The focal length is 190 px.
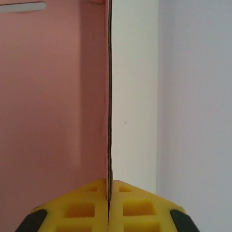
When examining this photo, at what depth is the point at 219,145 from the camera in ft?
1.48

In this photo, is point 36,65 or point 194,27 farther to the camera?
point 194,27

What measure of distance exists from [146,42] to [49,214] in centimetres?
38.9

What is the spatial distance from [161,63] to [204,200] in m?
0.36

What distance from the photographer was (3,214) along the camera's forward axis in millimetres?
143

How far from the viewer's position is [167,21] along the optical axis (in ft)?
1.57

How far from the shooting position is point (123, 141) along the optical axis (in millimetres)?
322

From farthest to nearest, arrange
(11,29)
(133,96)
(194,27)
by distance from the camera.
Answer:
(194,27) > (133,96) > (11,29)

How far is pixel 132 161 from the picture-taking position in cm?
35.7

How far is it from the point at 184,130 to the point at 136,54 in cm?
24.5

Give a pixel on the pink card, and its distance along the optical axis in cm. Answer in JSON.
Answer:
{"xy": [28, 107], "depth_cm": 14.8}

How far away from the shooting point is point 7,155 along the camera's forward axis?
0.14 meters

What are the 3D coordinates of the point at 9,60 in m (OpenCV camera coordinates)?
(-0.082, -0.043, 0.140)

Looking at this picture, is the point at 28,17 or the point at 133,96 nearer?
the point at 28,17

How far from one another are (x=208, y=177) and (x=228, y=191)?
0.163 feet

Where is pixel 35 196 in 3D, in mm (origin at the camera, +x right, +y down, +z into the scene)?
(-67, 66, 152)

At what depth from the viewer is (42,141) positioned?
0.509 ft

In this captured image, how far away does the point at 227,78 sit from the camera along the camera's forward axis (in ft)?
1.40
